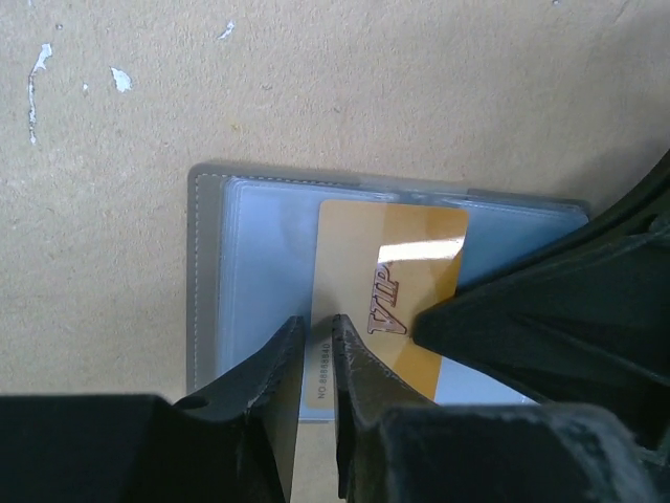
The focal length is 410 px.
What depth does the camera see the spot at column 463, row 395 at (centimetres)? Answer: 17.7 cm.
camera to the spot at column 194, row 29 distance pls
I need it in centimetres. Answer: 12.7 cm.
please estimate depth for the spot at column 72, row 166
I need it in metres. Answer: 0.131 m.
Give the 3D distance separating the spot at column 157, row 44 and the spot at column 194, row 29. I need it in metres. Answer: 0.012 m.
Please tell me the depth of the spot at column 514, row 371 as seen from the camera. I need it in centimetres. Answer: 14.0 cm.
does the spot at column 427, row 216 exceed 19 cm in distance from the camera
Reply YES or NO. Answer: NO.
